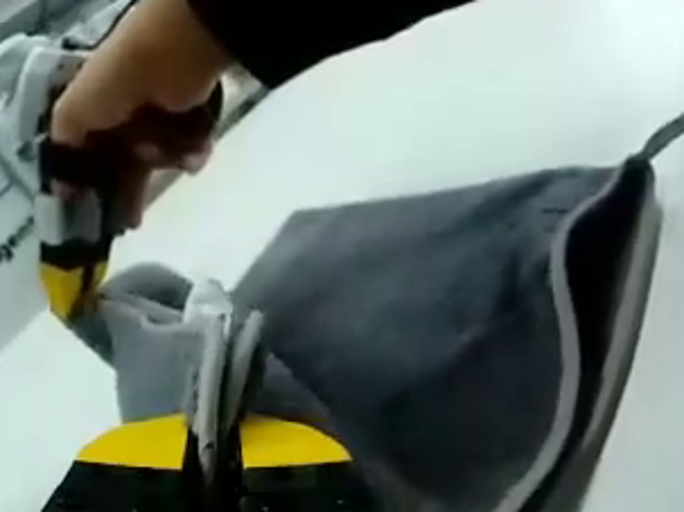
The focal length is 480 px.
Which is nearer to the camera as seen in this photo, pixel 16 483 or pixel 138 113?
pixel 138 113

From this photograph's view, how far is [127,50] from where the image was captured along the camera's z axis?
0.20 metres

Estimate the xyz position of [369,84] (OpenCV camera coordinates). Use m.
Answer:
(0.051, -0.264, 0.717)

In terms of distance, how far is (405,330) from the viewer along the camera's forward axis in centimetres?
25.6

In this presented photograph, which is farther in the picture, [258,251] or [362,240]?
[258,251]

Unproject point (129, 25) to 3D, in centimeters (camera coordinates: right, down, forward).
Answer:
(-9.7, -11.0, 19.2)

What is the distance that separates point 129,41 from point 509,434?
0.24 metres

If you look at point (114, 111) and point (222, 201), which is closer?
point (114, 111)

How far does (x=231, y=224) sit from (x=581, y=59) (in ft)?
1.47

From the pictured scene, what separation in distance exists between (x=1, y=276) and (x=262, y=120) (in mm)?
2069

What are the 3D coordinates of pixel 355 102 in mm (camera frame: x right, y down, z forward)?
(26, -224, 685)

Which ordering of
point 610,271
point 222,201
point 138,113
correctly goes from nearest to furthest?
1. point 610,271
2. point 138,113
3. point 222,201

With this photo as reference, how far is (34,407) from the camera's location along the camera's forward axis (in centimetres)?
48.5

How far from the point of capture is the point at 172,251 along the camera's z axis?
0.67 meters

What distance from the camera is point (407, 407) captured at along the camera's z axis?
0.21m

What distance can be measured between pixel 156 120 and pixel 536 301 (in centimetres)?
21.5

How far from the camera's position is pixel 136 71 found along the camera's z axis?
7.90 inches

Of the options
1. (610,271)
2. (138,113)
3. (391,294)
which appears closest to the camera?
(610,271)

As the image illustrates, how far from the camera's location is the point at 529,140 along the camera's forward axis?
0.32 meters

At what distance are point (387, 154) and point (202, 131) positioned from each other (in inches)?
9.77

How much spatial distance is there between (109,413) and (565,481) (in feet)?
1.21

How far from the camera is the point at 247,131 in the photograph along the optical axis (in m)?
1.07

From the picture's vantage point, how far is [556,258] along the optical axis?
207 mm
